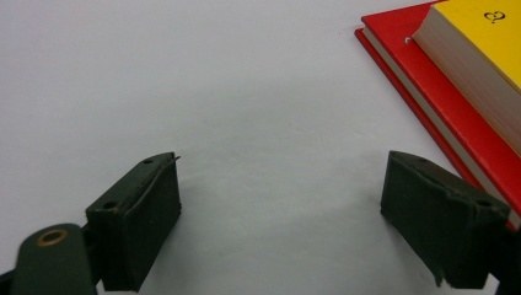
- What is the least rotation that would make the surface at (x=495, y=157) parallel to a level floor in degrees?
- ~2 degrees
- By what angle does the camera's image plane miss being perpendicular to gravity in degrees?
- ~29 degrees
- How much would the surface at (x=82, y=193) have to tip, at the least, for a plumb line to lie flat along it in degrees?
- ~90 degrees
